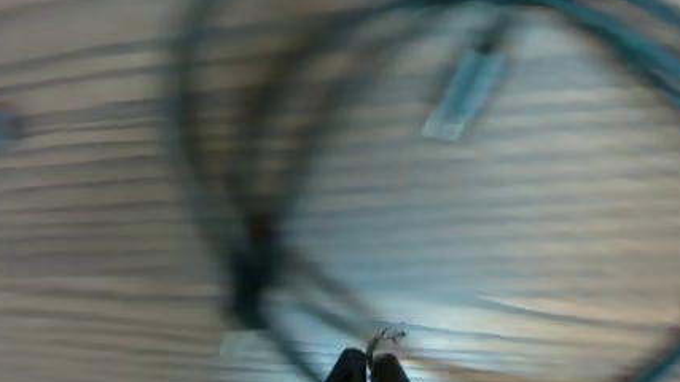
### I'd like the distance from the camera to the spot at pixel (x=93, y=40). Use cm. No need to be exact. Leave out the unit.
16

### Camera-to-spot at pixel (x=244, y=288) range? Use cm. No need to be exact. Leave out the unit.
18

### Of the spot at pixel (x=623, y=231) and the spot at pixel (x=588, y=7), which one is farther from the camera?
spot at pixel (x=623, y=231)

### The spot at pixel (x=349, y=7): less than 10 centimeters from camera?
No

### Please report the distance between the lens and the spot at pixel (x=62, y=229). Use cm. No need to be exact. Leave out the unit.
18

### Tell me the distance from the camera to the spot at pixel (x=137, y=107). Use cm. No need to be exact. Leave out the unit.
16

